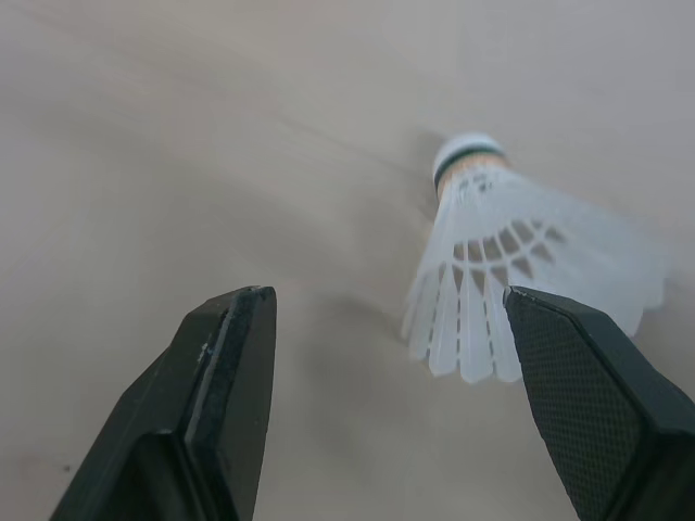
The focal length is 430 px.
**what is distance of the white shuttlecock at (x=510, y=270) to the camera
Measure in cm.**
13.7 cm.

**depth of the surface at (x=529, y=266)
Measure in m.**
0.140 m.

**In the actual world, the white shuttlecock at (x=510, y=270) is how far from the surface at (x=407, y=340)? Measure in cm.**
4.7 cm.

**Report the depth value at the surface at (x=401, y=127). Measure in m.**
0.152 m.

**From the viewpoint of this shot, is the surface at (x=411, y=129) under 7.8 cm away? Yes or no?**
No.

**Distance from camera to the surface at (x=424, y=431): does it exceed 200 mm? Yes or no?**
No.

